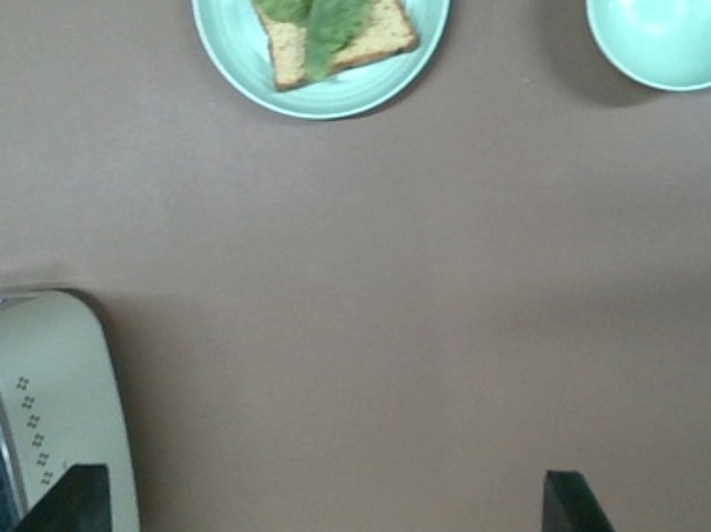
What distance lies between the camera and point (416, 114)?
0.588 metres

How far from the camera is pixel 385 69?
0.576 m

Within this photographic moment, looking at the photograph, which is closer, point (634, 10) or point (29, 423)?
point (29, 423)

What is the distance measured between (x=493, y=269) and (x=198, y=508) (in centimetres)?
33.1

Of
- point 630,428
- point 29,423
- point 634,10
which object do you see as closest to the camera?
point 29,423

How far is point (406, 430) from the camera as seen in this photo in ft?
2.055

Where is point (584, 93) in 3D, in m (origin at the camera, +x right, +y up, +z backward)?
(0.183, 0.137, -0.574)

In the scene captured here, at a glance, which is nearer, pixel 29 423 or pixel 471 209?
pixel 29 423

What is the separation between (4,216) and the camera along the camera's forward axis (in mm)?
632

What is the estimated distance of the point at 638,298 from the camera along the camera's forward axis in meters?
0.592

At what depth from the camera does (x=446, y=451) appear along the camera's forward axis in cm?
62.6

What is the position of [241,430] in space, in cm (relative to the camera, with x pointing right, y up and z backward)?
(-9.7, -14.1, -64.1)

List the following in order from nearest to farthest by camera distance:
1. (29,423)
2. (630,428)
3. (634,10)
(29,423)
(634,10)
(630,428)

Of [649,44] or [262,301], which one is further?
[262,301]

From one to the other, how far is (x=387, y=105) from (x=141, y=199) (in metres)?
0.221

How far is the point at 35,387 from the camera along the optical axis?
507 millimetres

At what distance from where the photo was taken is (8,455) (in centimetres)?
47.4

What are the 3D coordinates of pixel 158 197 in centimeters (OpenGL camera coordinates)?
(-16.5, 5.8, -61.8)

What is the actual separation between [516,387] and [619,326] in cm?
9.7

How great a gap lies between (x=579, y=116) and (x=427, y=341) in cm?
22.0

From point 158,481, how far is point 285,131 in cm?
32.5

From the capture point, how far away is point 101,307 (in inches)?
25.05

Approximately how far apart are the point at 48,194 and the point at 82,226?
40 mm
